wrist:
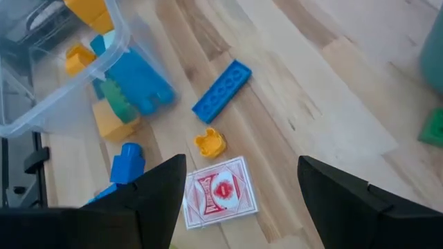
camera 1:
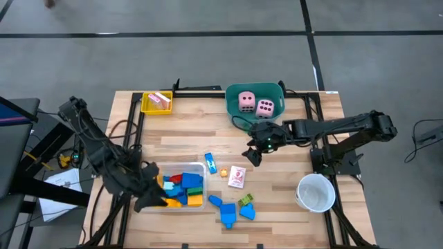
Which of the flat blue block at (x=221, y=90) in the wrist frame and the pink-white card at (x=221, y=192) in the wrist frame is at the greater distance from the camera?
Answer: The flat blue block
